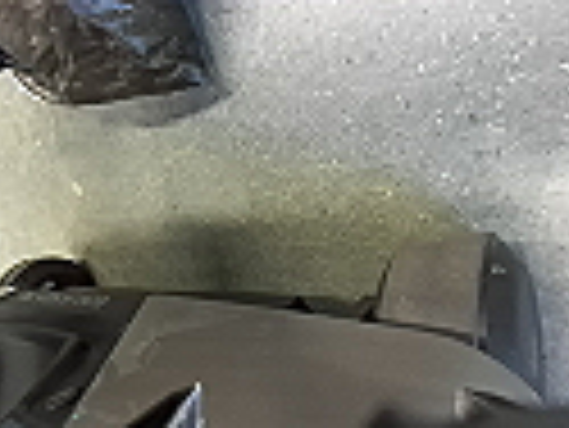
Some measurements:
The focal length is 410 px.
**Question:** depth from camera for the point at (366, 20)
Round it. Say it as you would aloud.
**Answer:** Thirty-one centimetres.

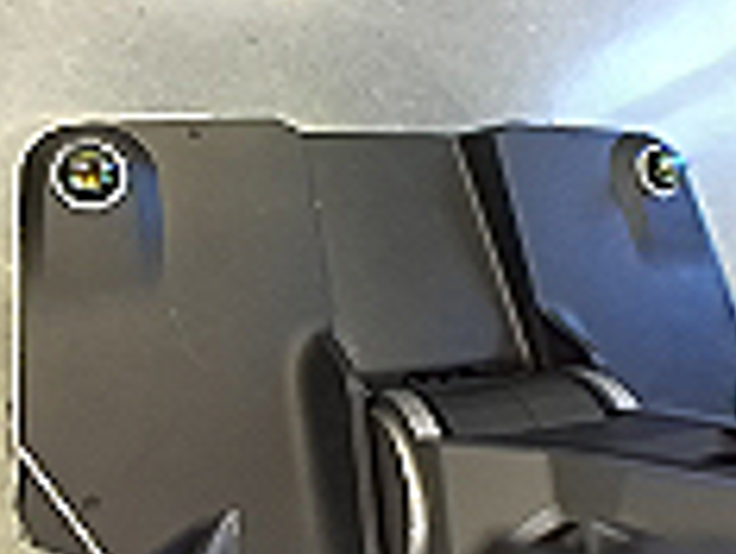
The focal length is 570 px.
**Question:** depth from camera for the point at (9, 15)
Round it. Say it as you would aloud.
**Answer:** Seventy-two centimetres.

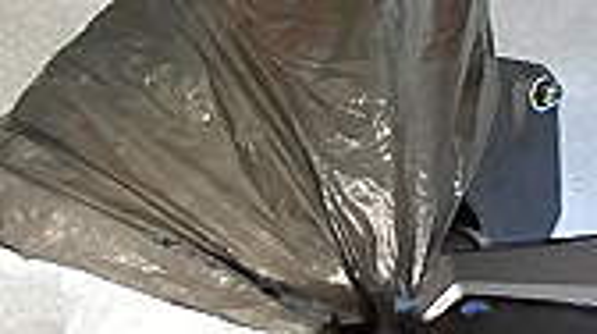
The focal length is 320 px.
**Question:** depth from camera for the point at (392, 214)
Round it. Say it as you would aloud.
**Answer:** Twelve centimetres.

